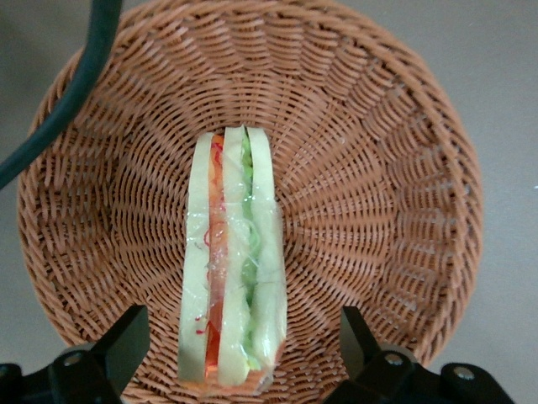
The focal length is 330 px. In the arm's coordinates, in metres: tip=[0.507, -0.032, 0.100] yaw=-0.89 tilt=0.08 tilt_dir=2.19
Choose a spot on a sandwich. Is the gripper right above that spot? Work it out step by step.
Sandwich: pixel (231, 269)
Spot straight below the gripper: (247, 310)
Error right in the picture ≈ -0.007 m
Error up in the picture ≈ 0.021 m
Picture right, in the arm's axes = (cos(yaw), sin(yaw)) = (cos(-0.89), sin(-0.89)) = (0.629, -0.777)
Picture up, in the arm's axes = (-sin(yaw), cos(yaw)) = (0.777, 0.629)
Move = error right × picture right + error up × picture up = -0.007 × (0.629, -0.777) + 0.021 × (0.777, 0.629) = (0.012, 0.019) m
Target = tip + move = (0.507, -0.032) + (0.012, 0.019) = (0.519, -0.013) m
Distance to move = √(0.012² + 0.019²) = 0.022 m
Lined up (within 0.02 m)? 0.022 ≥ 0.02, so no
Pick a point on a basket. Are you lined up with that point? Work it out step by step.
Basket: pixel (378, 211)
Spot straight below the gripper: (247, 310)
Error right in the picture ≈ 0.084 m
Error up in the picture ≈ 0.035 m
Picture right, in the arm's axes = (cos(yaw), sin(yaw)) = (cos(-0.89), sin(-0.89)) = (0.629, -0.777)
Picture up, in the arm's axes = (-sin(yaw), cos(yaw)) = (0.777, 0.629)
Move = error right × picture right + error up × picture up = 0.084 × (0.629, -0.777) + 0.035 × (0.777, 0.629) = (0.080, -0.043) m
Target = tip + move = (0.507, -0.032) + (0.080, -0.043) = (0.587, -0.075) m
Distance to move = √(0.080² + (-0.043)²) = 0.091 m
Lined up (within 0.02 m)? 0.091 ≥ 0.02, so no
